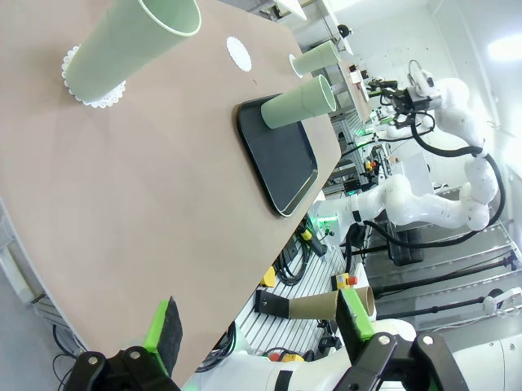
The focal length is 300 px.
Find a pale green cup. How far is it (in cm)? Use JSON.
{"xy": [311, 99], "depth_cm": 58.2}
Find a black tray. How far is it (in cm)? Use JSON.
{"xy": [281, 154], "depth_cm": 70.8}
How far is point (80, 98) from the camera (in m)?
0.289
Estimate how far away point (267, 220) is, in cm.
58.2
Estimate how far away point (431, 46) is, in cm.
361.1
